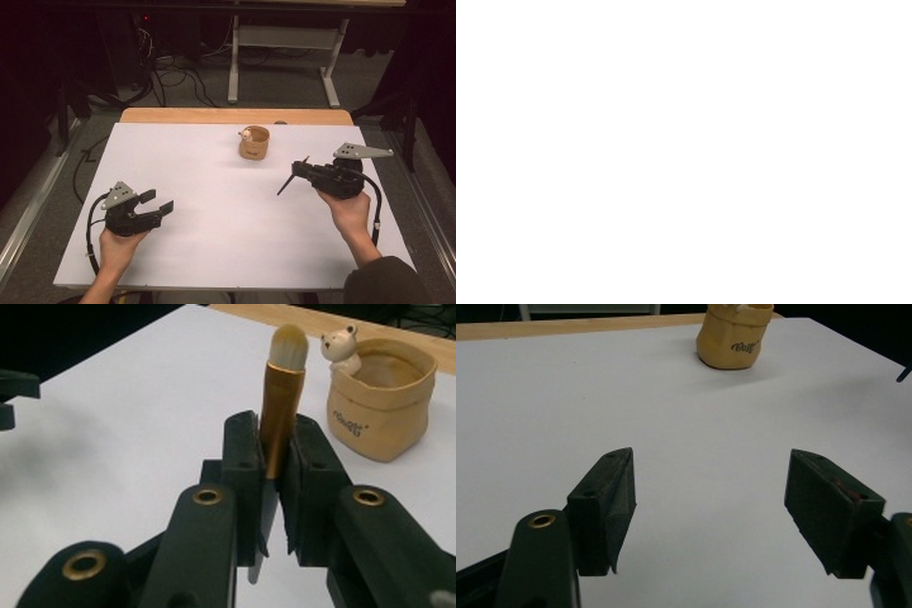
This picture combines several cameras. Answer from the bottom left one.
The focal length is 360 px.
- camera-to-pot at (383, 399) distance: 255 millimeters.
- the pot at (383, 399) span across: 75 millimeters.
